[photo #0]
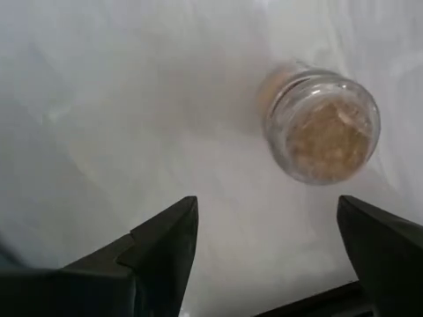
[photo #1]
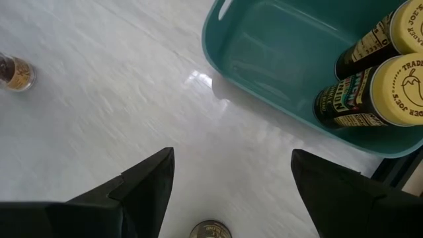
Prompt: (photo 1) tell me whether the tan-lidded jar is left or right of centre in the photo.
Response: right

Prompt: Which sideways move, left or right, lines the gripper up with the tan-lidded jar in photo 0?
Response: right

